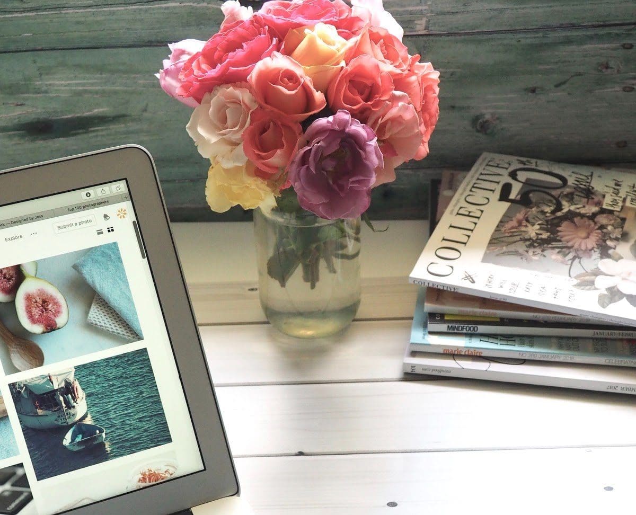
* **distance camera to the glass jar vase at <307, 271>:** 94.9 cm
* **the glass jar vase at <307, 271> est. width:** 9.4 cm
